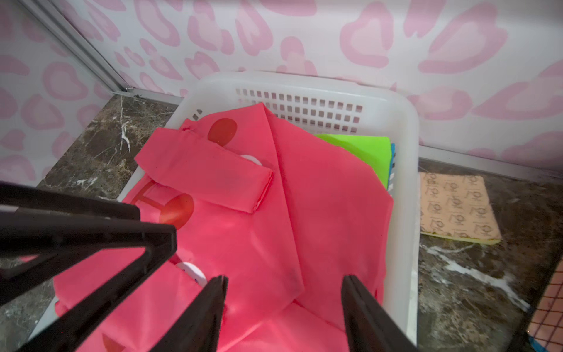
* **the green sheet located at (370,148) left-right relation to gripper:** right
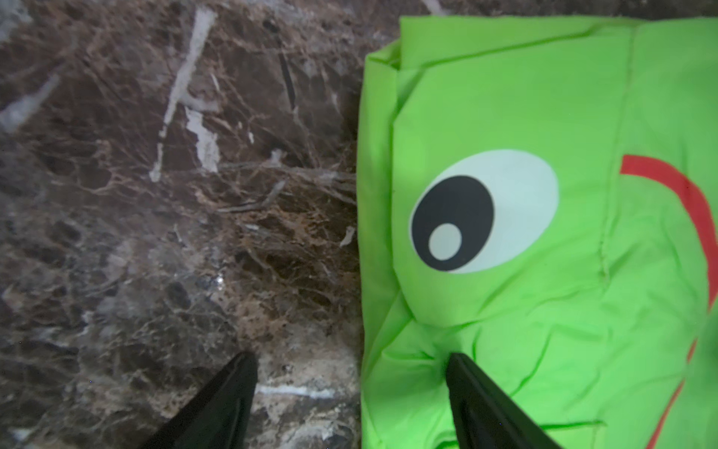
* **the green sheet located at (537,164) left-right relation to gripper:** right
